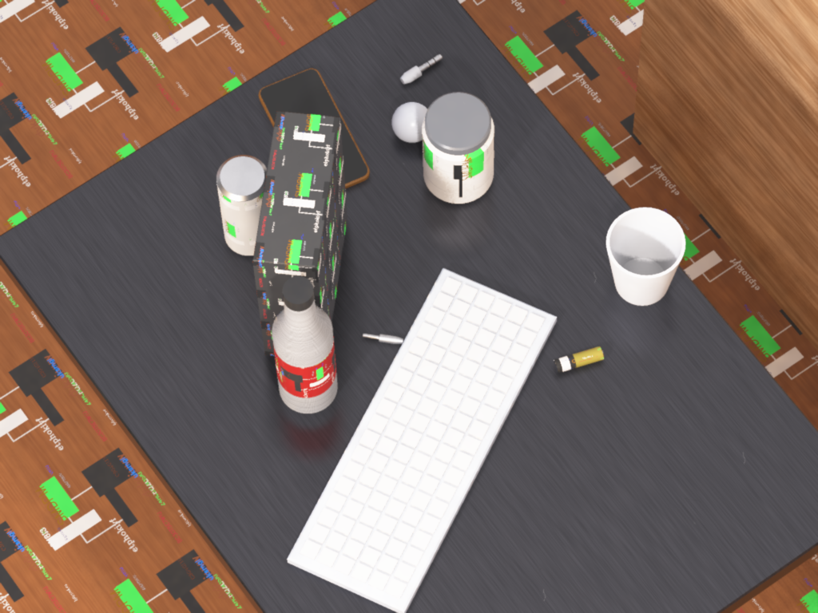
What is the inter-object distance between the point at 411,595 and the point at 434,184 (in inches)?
17.72

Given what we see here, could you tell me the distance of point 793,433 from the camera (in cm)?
351.5

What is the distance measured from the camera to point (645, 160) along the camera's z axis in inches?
177.31

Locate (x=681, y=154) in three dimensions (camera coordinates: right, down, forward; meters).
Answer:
(0.348, -0.194, 4.407)

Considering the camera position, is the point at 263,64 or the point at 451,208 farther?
the point at 263,64

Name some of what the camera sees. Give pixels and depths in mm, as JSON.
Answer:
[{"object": "battery", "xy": [578, 359], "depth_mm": 3539}, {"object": "plug", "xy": [418, 70], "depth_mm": 3688}]

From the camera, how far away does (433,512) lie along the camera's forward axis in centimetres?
346.7

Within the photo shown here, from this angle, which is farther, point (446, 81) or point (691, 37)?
point (691, 37)

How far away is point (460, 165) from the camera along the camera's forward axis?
3.55 m

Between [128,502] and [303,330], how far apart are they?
0.99m

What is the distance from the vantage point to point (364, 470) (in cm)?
349.0

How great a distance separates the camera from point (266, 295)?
3.43 m

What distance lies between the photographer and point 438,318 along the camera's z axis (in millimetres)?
3558

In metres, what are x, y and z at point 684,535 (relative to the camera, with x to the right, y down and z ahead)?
(0.276, 0.230, 3.470)

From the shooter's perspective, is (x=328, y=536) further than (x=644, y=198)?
No

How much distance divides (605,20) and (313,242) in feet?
4.32

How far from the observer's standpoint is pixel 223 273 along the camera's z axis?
11.820 feet

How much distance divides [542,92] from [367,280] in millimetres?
1010
